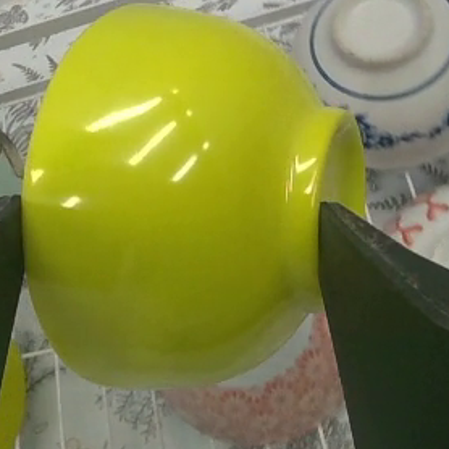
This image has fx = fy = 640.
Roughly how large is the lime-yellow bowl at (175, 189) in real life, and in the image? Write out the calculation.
Actual size ~ 9.2 cm
Opposite edges: (194, 12), (194, 385)
Apparent size = 385 - 12 = 373 px
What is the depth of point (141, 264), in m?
0.135
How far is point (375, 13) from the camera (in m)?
0.321
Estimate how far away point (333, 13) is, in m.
0.334
